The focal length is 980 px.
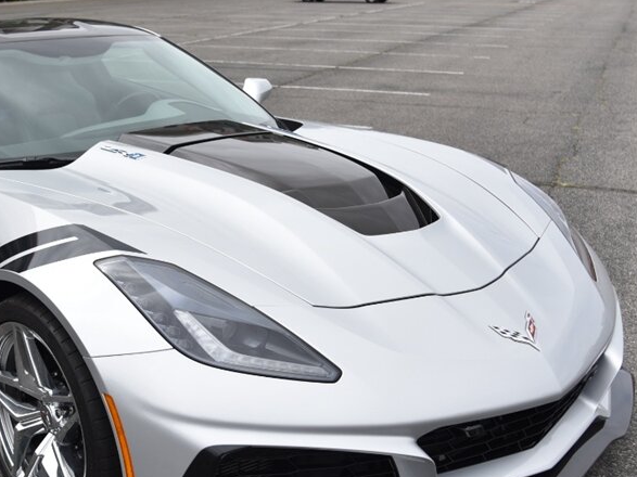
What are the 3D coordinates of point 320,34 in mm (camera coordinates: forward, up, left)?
(21088, 4294, -4)

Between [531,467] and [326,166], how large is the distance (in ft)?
4.46

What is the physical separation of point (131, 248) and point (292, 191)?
0.70 m

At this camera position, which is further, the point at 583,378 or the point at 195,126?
the point at 195,126

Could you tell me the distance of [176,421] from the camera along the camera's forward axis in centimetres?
211

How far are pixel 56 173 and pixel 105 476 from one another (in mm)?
1123

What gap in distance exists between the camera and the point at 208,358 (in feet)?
7.19

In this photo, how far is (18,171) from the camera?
3037 mm

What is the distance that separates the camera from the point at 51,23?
412cm

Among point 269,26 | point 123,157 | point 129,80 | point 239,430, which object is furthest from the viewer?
point 269,26

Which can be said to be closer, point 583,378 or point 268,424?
point 268,424

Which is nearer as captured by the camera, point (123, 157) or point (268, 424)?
point (268, 424)

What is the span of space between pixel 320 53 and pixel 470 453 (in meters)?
14.7

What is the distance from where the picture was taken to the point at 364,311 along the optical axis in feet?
7.99

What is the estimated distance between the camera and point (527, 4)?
1461 inches

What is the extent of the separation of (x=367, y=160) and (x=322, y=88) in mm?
8490

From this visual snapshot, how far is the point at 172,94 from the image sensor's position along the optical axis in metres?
3.91

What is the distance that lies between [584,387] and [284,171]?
1.13 m

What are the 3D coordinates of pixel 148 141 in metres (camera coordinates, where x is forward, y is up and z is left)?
(3.37, 0.34, 0.59)

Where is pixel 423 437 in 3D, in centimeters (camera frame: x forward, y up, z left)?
(223, -45, -23)

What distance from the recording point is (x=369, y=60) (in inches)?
614

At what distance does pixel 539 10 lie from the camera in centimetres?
3271

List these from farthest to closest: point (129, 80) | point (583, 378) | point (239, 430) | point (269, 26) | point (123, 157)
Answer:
point (269, 26), point (129, 80), point (123, 157), point (583, 378), point (239, 430)
